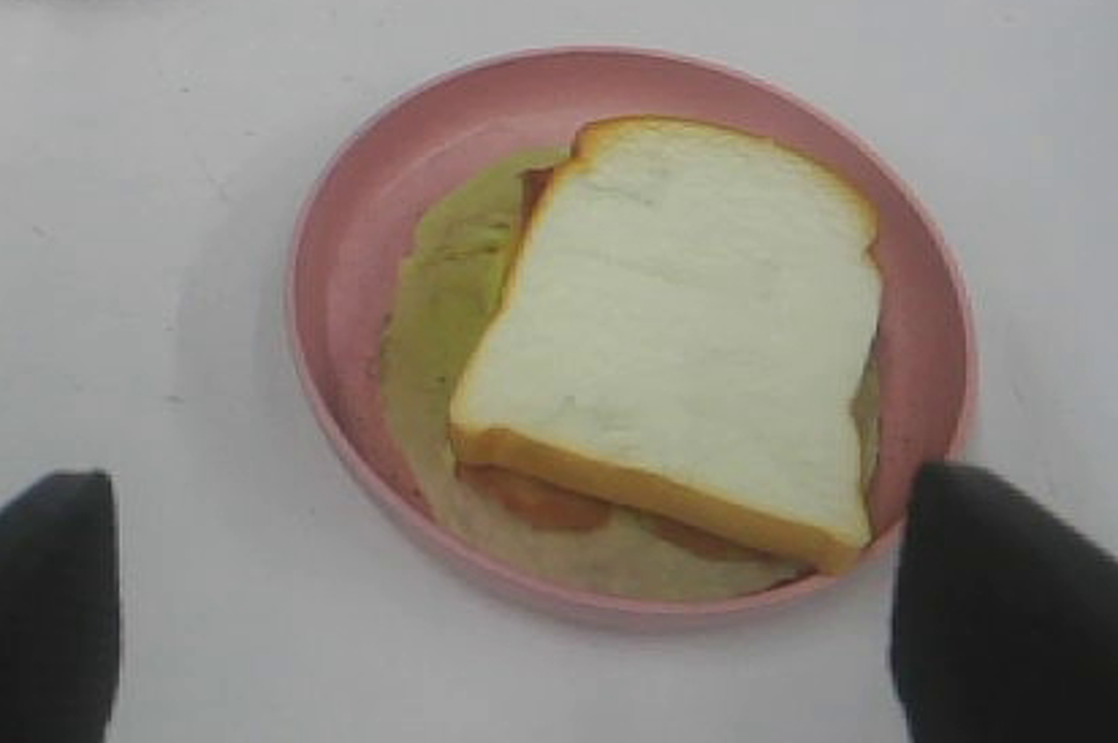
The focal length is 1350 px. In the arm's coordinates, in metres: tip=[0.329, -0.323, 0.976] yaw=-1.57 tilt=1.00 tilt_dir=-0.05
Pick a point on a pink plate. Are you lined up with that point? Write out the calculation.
Pink plate: at (354, 250)
Where the gripper would land if lowered straight down: below the image
Error right in the image ~ -0.023 m
Error up in the image ~ 0.204 m
Image right, in the arm's axes = (cos(yaw), sin(yaw)) = (cos(-1.57), sin(-1.57)) = (0.001, -1.000)
Image up, in the arm's axes = (-sin(yaw), cos(yaw)) = (1.000, 0.001)
Move = error right * image right + error up * image up = -0.023 * (0.001, -1.000) + 0.204 * (1.000, 0.001) = (0.204, 0.023) m
Target = tip + move = (0.329, -0.323) + (0.204, 0.023) = (0.533, -0.300) m
Distance to move = sqrt(0.204**2 + 0.023**2) = 0.205 m
Lined up (within 0.02 m)? 0.205 >= 0.02, so no
